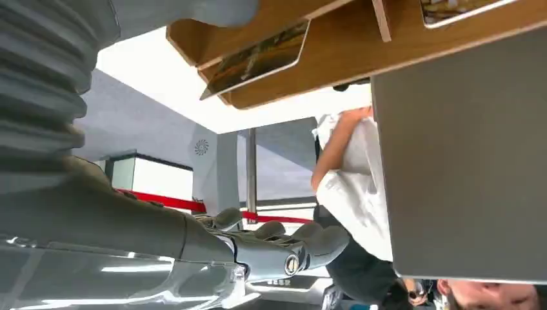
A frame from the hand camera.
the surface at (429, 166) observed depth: 22.2 centimeters.
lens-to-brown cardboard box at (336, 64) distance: 14.5 centimeters.
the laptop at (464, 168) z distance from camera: 21.3 centimeters.
